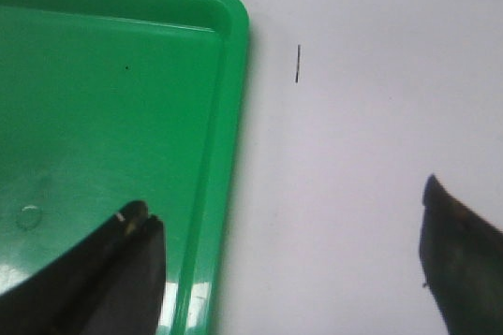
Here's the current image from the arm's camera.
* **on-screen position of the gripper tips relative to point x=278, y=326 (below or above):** above
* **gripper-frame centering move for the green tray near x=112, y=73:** 136 mm left and 33 mm down
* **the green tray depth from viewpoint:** 364 mm
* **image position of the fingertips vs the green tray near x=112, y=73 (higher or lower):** lower
